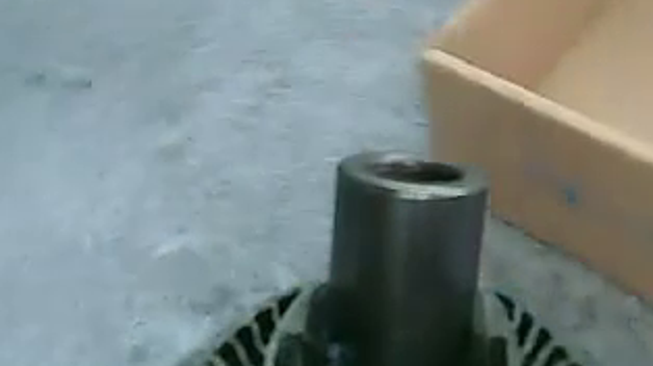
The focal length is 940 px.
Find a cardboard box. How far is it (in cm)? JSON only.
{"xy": [635, 82], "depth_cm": 30.4}
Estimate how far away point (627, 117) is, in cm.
29.3
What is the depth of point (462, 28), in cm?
25.7
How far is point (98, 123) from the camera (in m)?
0.311
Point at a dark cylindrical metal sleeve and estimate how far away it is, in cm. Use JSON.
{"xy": [408, 231], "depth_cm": 11.3}
